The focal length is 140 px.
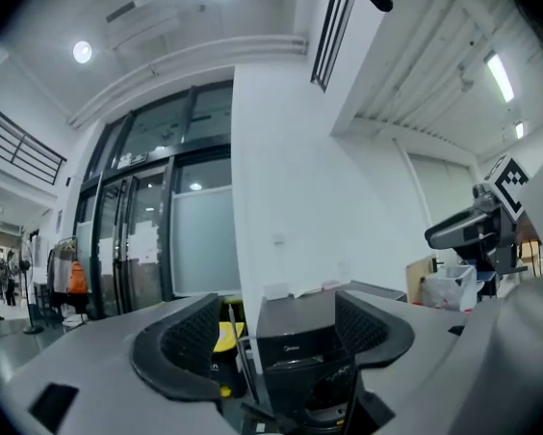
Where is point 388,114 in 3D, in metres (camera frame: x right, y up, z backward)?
(1.595, 1.445, -1.438)

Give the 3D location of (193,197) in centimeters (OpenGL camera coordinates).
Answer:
(-98.3, 26.1, -173.1)

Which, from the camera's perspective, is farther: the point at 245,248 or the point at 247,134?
the point at 247,134

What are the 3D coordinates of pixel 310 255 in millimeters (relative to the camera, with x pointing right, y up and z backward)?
(348, -335, -1250)

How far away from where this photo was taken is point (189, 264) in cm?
151.5

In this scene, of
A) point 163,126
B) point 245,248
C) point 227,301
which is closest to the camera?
point 245,248

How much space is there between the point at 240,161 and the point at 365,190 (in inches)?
54.36

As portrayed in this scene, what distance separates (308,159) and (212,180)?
1245 millimetres

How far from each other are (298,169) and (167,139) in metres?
2.273

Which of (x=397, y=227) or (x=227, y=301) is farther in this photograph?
(x=227, y=301)

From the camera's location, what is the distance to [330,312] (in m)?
0.443

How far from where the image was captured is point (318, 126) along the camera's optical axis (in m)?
1.604

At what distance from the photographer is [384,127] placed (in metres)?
1.564

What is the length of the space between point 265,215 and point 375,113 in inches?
79.19

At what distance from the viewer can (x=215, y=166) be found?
1.909 metres

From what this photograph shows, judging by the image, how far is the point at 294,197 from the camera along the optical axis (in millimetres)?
1370

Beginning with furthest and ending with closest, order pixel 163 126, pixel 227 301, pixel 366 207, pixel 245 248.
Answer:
pixel 163 126
pixel 227 301
pixel 366 207
pixel 245 248

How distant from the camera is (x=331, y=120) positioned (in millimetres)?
1441

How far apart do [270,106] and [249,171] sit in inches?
41.17

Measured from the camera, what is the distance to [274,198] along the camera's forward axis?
1358 millimetres

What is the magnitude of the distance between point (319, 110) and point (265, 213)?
5.322 ft

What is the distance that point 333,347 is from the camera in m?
0.344

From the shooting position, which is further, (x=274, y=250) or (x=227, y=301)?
(x=227, y=301)
